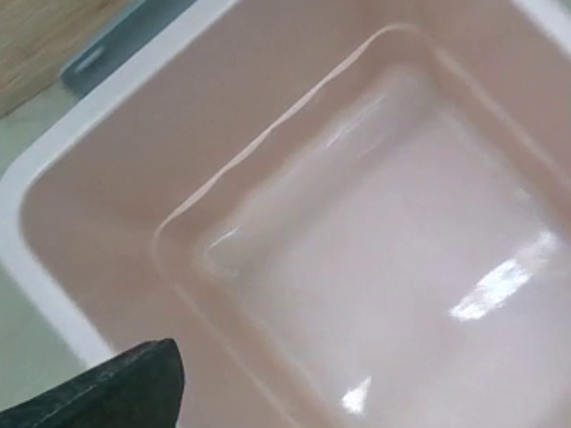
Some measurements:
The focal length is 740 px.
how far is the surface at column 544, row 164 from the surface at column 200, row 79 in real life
About 17.6 centimeters
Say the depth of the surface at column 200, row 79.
About 31.3 centimeters
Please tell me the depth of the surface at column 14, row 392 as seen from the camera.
About 43.7 centimeters
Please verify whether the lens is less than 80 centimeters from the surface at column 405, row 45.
Yes
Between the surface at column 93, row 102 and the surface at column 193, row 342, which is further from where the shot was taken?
The surface at column 193, row 342
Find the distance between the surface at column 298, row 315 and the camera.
About 40.7 centimeters
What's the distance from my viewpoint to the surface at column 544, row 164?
About 36.7 centimeters
